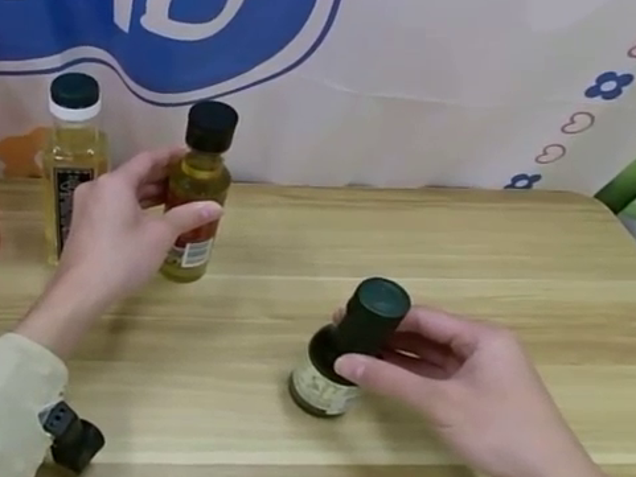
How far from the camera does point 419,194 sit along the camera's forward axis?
0.702m

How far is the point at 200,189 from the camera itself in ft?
1.498

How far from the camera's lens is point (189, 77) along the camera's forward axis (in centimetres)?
49.2

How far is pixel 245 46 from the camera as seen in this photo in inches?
19.34

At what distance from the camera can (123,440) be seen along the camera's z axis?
0.434m

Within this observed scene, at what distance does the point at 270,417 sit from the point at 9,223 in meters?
0.290

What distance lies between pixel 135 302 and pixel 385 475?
223 millimetres

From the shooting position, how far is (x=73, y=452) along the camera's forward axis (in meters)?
0.370

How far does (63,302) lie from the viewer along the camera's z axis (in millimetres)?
366

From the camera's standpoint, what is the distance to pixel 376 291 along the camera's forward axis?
16.14 inches

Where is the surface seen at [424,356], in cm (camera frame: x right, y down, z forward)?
(6.6, 8.6, 46.9)

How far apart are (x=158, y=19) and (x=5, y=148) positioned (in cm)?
21.7

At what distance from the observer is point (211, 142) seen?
429 mm

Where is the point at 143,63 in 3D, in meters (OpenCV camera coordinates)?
(-0.131, -0.152, 0.474)

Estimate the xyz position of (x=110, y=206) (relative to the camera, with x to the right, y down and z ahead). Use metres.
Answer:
(-0.130, -0.021, 0.393)
